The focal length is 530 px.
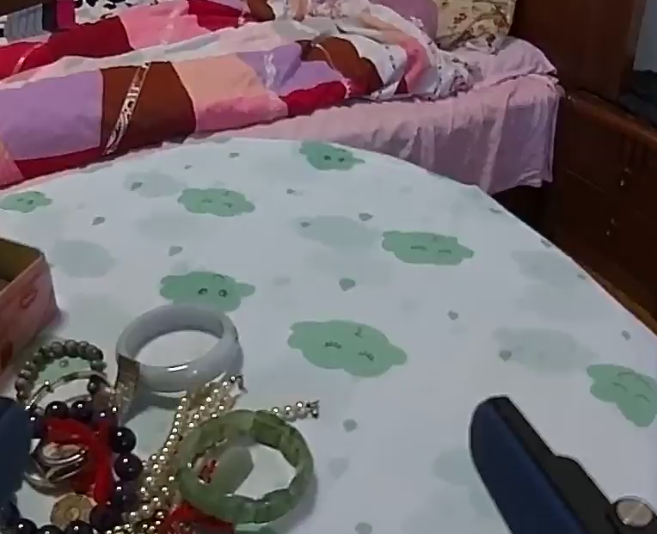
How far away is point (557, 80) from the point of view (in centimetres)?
141.3

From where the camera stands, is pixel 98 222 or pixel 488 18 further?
pixel 488 18

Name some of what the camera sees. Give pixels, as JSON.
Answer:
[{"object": "pale bangle", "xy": [181, 349]}]

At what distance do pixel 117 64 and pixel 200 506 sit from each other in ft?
3.331

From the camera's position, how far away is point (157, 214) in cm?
43.1

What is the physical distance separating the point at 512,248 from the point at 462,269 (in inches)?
2.11

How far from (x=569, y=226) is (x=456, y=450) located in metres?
1.372

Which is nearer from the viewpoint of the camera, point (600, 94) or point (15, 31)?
point (600, 94)

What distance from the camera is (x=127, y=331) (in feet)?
0.985

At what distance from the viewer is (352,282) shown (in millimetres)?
366

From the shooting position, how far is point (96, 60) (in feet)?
3.313

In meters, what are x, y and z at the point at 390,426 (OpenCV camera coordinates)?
(0.034, 0.082, 0.266)

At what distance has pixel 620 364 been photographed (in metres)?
0.286

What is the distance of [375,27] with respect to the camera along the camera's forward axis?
1.295 metres

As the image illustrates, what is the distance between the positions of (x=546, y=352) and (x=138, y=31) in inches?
46.61

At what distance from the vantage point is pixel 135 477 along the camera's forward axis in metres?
0.216

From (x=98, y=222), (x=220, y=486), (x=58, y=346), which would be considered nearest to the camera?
(x=220, y=486)

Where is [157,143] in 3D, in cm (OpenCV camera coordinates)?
(-31.7, -23.3, 93.3)
